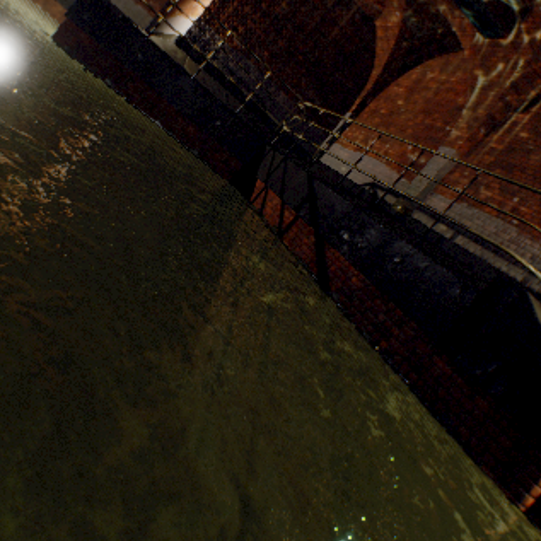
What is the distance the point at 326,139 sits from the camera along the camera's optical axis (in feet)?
49.1

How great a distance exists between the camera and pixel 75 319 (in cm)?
1051

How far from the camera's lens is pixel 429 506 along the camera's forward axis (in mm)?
5292

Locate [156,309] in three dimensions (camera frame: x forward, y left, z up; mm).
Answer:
(11843, 2481, -766)

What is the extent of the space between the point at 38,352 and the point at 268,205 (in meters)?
4.85

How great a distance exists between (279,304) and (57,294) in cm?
481

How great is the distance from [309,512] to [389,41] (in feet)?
37.9

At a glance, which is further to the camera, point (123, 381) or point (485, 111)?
point (485, 111)

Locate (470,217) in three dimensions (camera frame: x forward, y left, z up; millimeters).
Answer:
(9871, -3504, 1005)

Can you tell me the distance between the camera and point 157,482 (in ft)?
25.4

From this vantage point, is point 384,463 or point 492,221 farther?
point 492,221

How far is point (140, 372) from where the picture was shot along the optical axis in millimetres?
9806

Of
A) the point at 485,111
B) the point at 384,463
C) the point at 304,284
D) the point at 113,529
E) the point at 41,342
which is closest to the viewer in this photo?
the point at 384,463

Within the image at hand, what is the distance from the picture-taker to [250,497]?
6.95 metres

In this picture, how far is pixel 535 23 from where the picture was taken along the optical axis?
30.0ft

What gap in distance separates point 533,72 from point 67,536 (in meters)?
10.2

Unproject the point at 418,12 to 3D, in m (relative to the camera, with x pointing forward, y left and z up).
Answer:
(12.31, -3.49, 6.10)

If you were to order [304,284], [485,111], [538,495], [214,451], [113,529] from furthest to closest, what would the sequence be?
[485,111] → [304,284] → [214,451] → [113,529] → [538,495]

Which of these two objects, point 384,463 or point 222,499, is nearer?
point 384,463

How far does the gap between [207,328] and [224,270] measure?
1.26 meters

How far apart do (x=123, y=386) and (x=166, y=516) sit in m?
2.58

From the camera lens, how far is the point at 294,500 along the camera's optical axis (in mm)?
6431

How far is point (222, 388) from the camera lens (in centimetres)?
852
